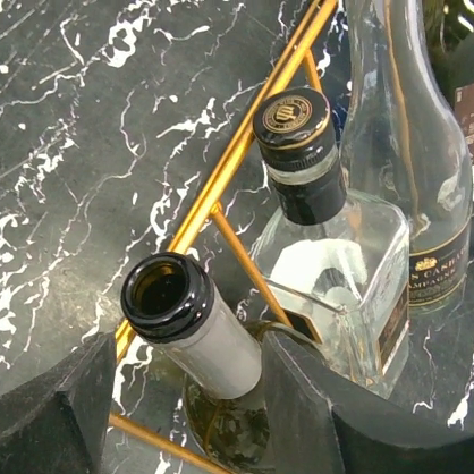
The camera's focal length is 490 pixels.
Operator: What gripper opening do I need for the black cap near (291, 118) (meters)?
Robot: About 0.026 m, judging by the image.
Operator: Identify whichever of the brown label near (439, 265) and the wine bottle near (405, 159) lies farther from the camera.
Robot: The farther one is the brown label.
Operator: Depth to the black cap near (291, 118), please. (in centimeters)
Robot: It's 18.0 cm away.
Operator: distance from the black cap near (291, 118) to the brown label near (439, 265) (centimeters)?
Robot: ~20.5 cm
